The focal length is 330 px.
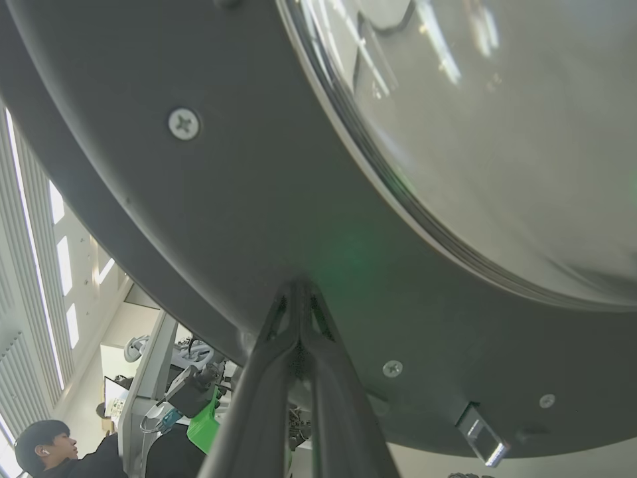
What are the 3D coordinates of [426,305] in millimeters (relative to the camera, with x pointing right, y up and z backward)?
(32, -20, -101)

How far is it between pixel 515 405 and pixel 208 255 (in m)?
0.124

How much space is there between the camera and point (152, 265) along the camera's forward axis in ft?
0.317

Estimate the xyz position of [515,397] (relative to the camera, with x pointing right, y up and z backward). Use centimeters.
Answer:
(7.1, -5.7, -12.3)

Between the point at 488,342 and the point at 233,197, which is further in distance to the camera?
the point at 488,342

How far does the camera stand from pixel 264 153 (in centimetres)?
8.0

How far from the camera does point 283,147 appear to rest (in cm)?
8.1

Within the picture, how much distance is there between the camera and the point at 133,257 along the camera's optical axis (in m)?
0.096

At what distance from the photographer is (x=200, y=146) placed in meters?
0.077

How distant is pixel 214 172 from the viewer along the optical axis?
0.259ft

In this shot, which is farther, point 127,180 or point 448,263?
point 448,263

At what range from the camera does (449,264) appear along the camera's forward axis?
0.326ft

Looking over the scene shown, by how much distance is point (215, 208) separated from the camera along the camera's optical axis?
82 millimetres

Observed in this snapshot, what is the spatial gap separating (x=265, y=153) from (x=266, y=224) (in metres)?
0.018

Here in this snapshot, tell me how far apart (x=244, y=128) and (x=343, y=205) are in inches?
1.28

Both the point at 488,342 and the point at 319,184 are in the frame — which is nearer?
the point at 319,184

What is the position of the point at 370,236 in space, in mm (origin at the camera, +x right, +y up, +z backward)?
(14, 1, -93)

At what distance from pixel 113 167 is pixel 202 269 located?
3.3cm

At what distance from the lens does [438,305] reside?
10.1cm

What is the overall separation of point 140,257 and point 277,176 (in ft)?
0.169
